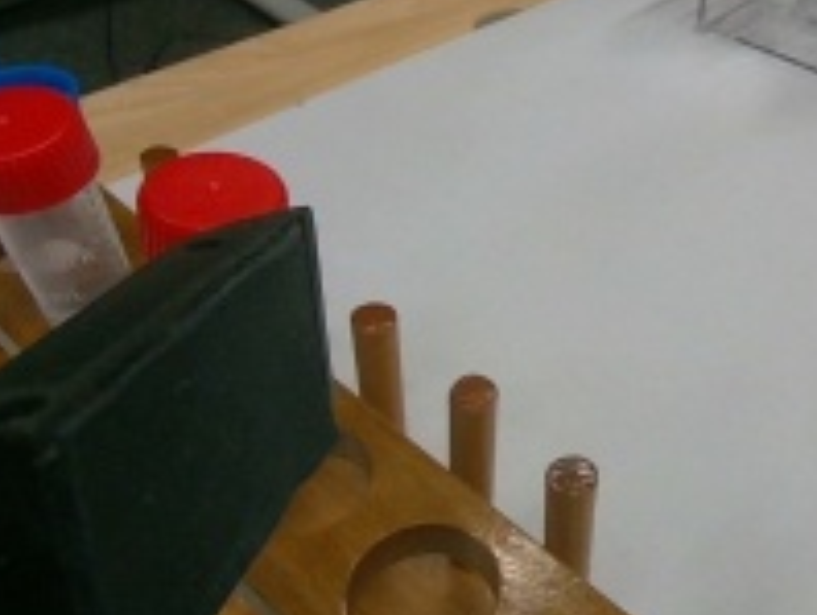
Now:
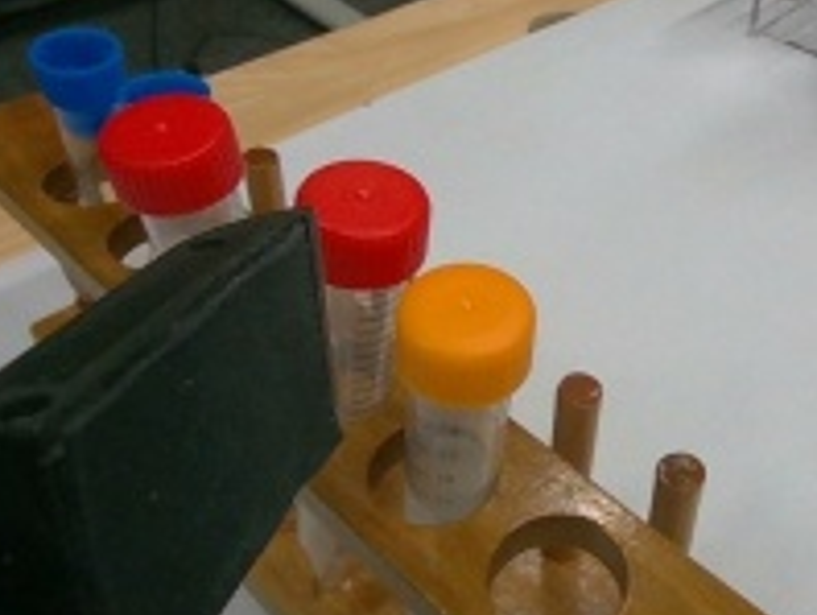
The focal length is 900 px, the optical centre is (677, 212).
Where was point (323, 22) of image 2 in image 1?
[284, 23]
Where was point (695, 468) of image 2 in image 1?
[588, 472]
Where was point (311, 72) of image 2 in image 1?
[246, 72]
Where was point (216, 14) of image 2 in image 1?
[179, 17]
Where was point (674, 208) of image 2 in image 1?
[611, 206]
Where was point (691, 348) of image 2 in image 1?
[620, 348]
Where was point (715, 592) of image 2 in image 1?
[590, 602]
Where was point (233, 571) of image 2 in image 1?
on the gripper
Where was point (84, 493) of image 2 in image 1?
on the gripper
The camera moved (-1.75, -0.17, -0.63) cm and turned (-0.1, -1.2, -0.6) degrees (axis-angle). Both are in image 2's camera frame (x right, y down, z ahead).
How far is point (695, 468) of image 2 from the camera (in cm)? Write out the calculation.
Match in image 1: (588, 472)
Lens distortion: small
Without the rotation = (588, 472) rotated by (0.1, 1.2, 0.6) degrees = (604, 469)
Disparity in x = 604 − 695 = -91 px
Pixels from centre = 604 − 677 = -73 px
Depth = (focal length × move right − pixels from centre × move ahead) / disparity = (900 × (-1.75) − (-73) × (-0.63)) / (-91) = (-1575 − 45.99) / (-91) = -1620.99 / (-91) = 17.8 cm
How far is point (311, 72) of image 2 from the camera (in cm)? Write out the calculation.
Match in image 1: (246, 72)
Lens distortion: small
Without the rotation = (246, 72) rotated by (0.1, 1.2, 0.6) degrees = (270, 67)
Disparity in x = 270 − 311 = -41 px
Pixels from centre = 270 − 677 = -407 px
Depth = (focal length × move right − pixels from centre × move ahead) / disparity = (900 × (-1.75) − (-407) × (-0.63)) / (-41) = (-1575 − 256.41) / (-41) = -1831.41 / (-41) = 44.7 cm
